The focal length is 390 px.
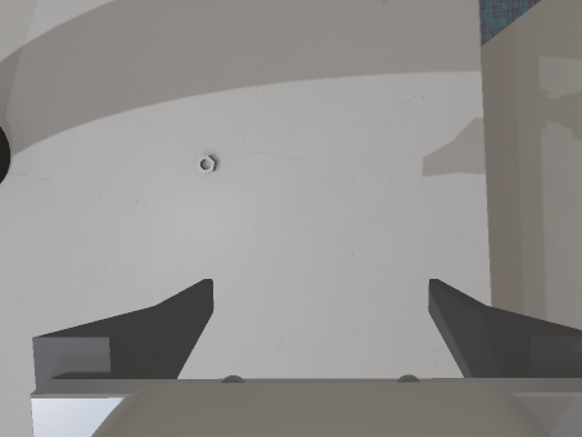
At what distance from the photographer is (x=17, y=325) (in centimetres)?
44.4

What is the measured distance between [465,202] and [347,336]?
179 mm

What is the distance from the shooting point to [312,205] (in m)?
0.38

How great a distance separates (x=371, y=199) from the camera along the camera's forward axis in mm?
376

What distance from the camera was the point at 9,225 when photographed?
42.7 cm

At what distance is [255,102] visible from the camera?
375 millimetres

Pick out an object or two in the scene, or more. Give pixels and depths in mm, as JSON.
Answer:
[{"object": "nut", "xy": [201, 163], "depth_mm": 385}]

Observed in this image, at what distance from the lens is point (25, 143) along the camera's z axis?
0.41m

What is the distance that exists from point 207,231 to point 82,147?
15.0 cm

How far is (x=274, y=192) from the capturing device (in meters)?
0.39

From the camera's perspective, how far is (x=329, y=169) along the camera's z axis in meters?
0.38

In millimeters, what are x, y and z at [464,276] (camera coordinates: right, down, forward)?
(174, 57, 376)

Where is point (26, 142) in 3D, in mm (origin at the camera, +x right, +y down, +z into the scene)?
(-262, -78, 410)
